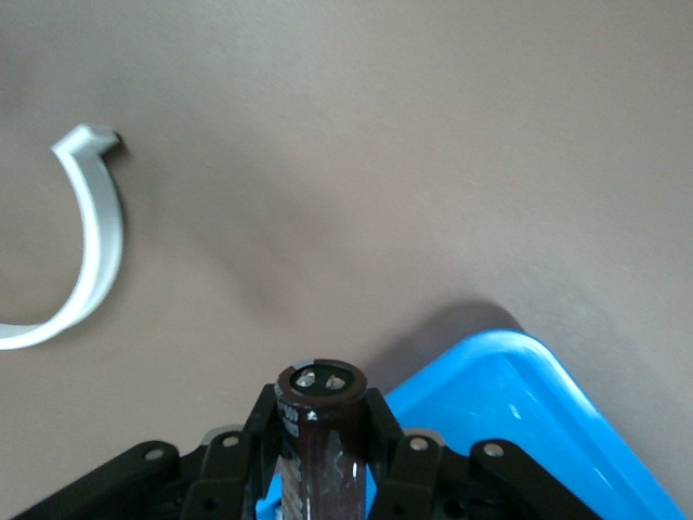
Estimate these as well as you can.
The distance from the camera to the electrolytic capacitor located at <322, 439> comes out to 125 millimeters.
Between pixel <127, 415> and pixel <410, 216>, the one that lies farther from the camera is pixel <127, 415>.
Along the camera's viewing axis, pixel <446, 270> is 263 millimeters out.
The actual distance between pixel <446, 270> and the electrolytic capacitor located at <322, 439> is close to 161 millimeters.
Pixel <397, 323> sits 272 millimeters from the camera.
